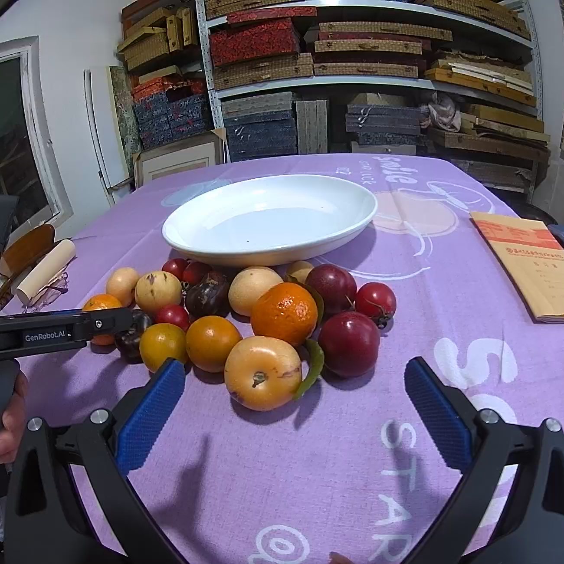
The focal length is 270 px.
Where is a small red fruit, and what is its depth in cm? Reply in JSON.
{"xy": [349, 337], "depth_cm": 14.9}
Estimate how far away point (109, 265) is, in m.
0.328
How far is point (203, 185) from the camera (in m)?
0.578
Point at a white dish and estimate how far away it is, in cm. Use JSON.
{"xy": [287, 218], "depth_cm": 34.1}
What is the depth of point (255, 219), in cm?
34.7
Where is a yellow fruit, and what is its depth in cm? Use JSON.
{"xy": [253, 280], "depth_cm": 20.6}
